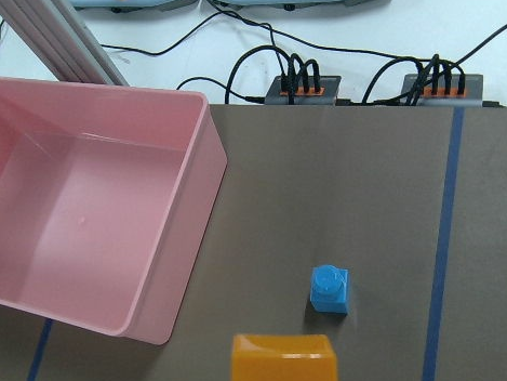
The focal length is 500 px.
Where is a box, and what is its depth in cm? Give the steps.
Pixel: (57, 201)
Opposite edges: (25, 309), (90, 85)
Span in the image = √((90 − 25)² + (309 − 85)²) = 233 px
Physical span ≈ 25.9 cm
Depth = focal length × physical span ÷ span in the image = 500 × 25.9 ÷ 233 = 55.6 cm
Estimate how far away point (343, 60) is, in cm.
70.2
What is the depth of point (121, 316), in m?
0.531
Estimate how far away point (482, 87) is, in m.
0.599
